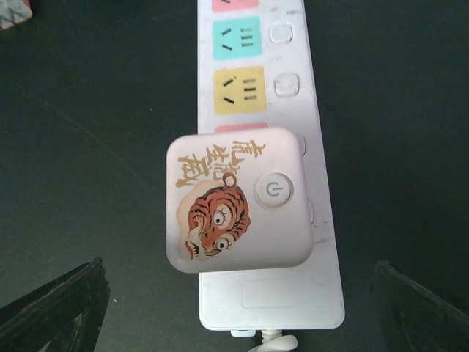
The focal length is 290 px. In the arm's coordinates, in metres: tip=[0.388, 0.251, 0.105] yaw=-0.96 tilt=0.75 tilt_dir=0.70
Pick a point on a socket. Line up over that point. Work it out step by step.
Socket: pixel (293, 308)
Spot straight below the gripper: (241, 275)
Gap right in the picture ~ 0.023 m
Gap up in the picture ~ -0.018 m
Picture right, in the arm's axes = (cos(yaw), sin(yaw)) = (cos(-0.96), sin(-0.96)) = (0.574, -0.819)
Picture up, in the arm's axes = (-sin(yaw), cos(yaw)) = (0.819, 0.574)
Move = gap right * picture right + gap up * picture up = 0.023 * (0.574, -0.819) + (-0.018) * (0.819, 0.574) = (-0.002, -0.029) m
Goal = tip + move = (0.388, 0.251) + (-0.002, -0.029) = (0.386, 0.222) m
Distance to move = sqrt((-0.002)**2 + (-0.029)**2) = 0.029 m
Already lined up (within 0.02 m)? 0.029 >= 0.02, so no
